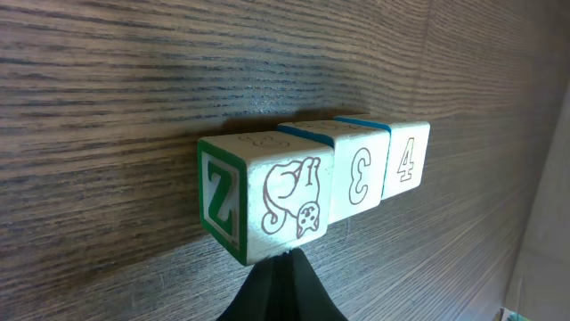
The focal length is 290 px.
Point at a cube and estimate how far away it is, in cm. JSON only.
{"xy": [264, 169], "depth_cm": 7.0}
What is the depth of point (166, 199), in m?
0.088
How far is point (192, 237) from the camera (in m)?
0.097
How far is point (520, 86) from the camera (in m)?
0.297
